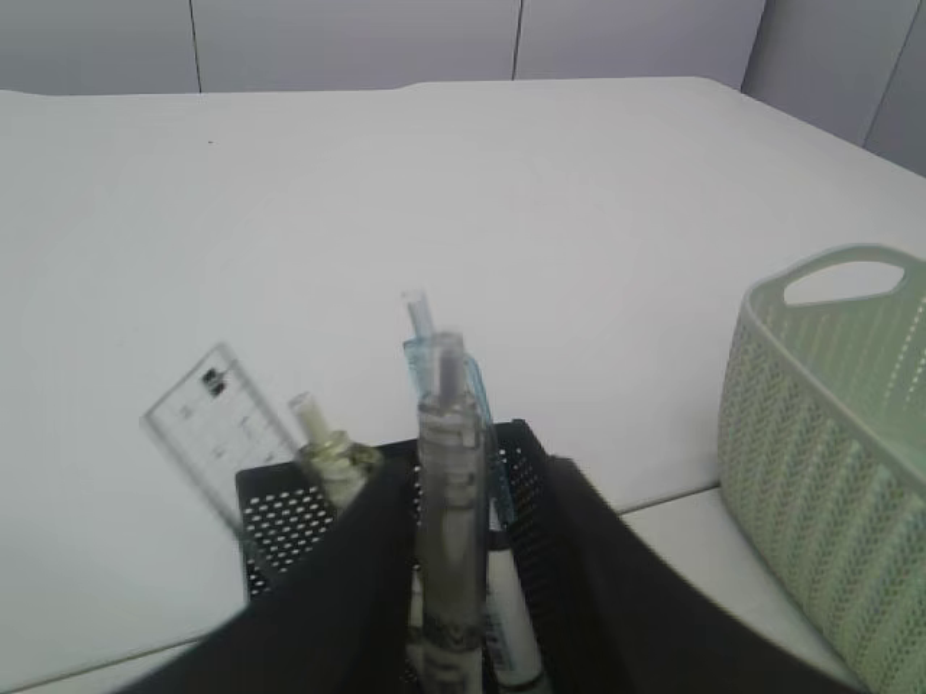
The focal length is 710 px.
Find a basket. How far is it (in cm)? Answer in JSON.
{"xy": [832, 435], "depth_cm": 22.7}
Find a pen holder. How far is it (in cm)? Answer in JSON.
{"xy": [291, 528], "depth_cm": 15.3}
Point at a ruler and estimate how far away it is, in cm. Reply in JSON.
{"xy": [219, 435], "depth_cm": 13.5}
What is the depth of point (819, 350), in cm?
32.2
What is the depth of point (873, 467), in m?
0.212
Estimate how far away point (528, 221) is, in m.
0.519
